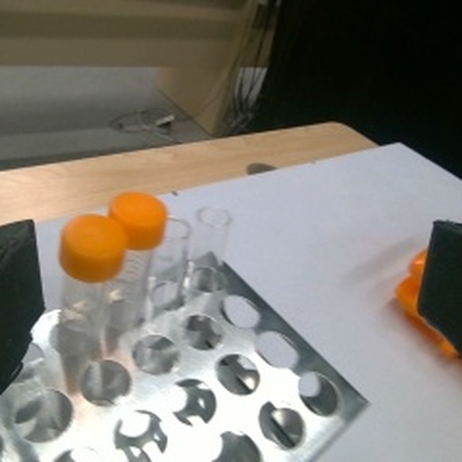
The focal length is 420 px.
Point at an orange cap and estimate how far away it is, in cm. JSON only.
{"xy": [95, 237], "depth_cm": 12.9}
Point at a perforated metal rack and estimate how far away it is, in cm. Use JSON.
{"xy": [212, 389], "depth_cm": 15.9}
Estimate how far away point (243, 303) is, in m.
0.196
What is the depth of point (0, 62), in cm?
134.4
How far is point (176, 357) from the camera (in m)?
0.166
